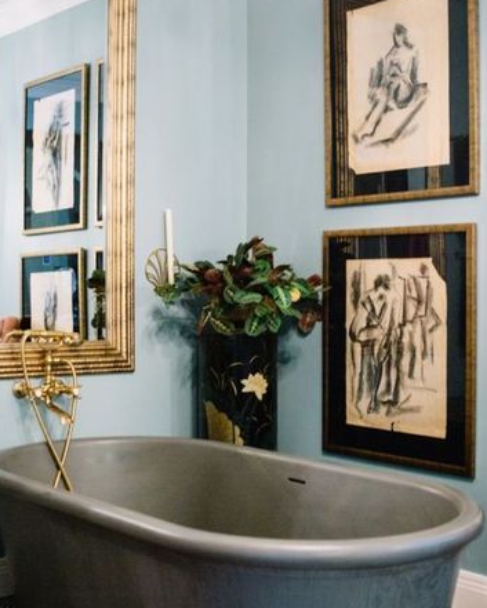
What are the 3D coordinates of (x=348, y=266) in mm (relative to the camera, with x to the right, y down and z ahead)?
(402, -142, 3694)

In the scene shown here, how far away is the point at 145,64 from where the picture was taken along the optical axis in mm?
3861

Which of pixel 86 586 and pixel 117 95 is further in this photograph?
pixel 117 95

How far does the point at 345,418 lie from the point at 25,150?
1572 millimetres

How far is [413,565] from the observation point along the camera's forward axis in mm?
2113

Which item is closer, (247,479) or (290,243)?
(247,479)

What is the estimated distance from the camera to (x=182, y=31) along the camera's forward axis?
3984mm

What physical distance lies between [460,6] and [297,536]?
1.87 metres

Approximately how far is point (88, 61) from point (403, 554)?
2377 mm

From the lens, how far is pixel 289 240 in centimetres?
397

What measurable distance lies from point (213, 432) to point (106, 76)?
146cm

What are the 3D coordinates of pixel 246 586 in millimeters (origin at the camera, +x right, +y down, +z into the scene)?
(6, 625, 2105)

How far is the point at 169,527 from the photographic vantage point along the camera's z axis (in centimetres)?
221

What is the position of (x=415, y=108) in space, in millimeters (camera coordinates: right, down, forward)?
(615, -699, 3460)

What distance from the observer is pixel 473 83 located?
10.7 ft

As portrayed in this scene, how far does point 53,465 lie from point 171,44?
5.83 ft

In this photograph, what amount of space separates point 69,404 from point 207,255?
2.95 feet

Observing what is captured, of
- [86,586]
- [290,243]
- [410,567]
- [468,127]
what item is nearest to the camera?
[410,567]

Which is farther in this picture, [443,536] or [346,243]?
[346,243]

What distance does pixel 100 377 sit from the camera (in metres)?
3.72

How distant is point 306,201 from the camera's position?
3.89 metres

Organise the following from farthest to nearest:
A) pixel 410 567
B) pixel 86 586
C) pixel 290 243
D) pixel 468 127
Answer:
pixel 290 243 → pixel 468 127 → pixel 86 586 → pixel 410 567

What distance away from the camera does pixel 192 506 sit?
11.5 ft
